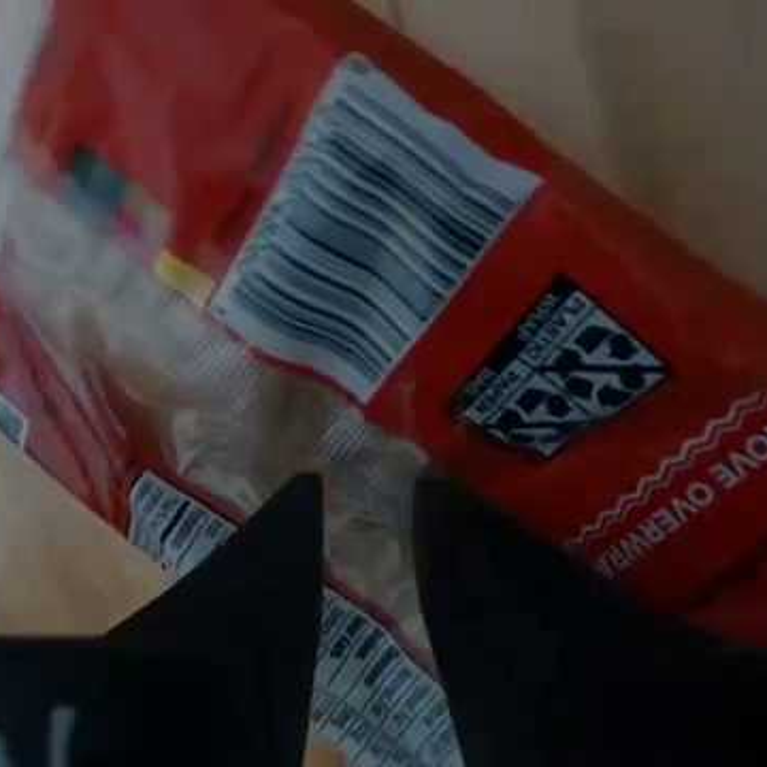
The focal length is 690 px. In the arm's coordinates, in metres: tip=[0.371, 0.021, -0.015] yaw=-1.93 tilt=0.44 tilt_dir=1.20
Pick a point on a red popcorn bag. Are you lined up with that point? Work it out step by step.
Red popcorn bag: pixel (486, 278)
Going straight down, the gripper lands at: (382, 511)
Offset right in the image ≈ 0.016 m
Offset up in the image ≈ 0.041 m
Image right, in the arm's axes = (cos(yaw), sin(yaw)) = (cos(-1.93), sin(-1.93)) = (-0.352, -0.936)
Image up, in the arm's axes = (-sin(yaw), cos(yaw)) = (0.936, -0.352)
Move = offset right × image right + offset up × image up = 0.016 × (-0.352, -0.936) + 0.041 × (0.936, -0.352) = (0.033, -0.029) m
Target = tip + move = (0.371, 0.021) + (0.033, -0.029) = (0.404, -0.008) m
Length of the move = √(0.033² + (-0.029)²) = 0.044 m
Lined up (within 0.02 m)? 0.044 ≥ 0.02, so no
